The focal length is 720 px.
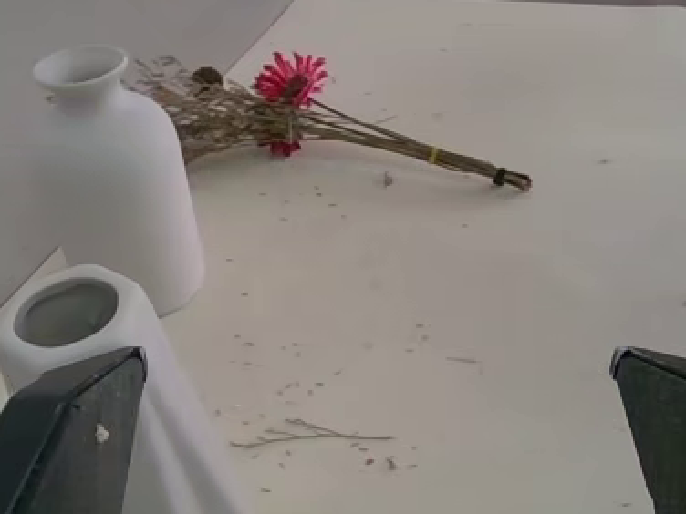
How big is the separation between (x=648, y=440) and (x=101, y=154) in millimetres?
302

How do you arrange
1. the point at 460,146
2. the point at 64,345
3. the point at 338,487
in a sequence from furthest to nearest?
the point at 460,146, the point at 338,487, the point at 64,345

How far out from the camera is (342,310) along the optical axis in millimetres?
400

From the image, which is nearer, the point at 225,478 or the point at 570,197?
the point at 225,478

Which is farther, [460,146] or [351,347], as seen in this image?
[460,146]

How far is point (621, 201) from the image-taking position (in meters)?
0.470

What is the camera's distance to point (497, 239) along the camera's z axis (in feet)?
1.459

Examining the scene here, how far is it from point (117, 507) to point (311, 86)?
1.479 ft

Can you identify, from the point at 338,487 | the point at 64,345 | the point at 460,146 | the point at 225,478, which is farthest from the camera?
the point at 460,146

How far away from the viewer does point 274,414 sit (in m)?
0.343

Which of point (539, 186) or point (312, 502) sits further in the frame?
point (539, 186)

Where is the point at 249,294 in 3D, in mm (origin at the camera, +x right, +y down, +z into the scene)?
(-54, 23, 416)

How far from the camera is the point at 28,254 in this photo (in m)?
0.453

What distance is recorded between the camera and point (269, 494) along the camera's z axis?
307mm

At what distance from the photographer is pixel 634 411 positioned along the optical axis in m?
0.097

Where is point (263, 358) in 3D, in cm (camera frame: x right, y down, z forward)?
(-4.2, 5.4, 37.4)

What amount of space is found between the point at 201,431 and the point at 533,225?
0.955 ft

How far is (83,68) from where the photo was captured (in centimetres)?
35.6

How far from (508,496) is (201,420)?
5.73 inches

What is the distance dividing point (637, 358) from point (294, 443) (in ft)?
0.826

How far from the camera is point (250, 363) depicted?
37.2cm

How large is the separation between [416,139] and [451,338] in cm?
20.8

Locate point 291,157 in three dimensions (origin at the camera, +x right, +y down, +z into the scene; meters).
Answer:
(-0.038, -0.071, 0.532)
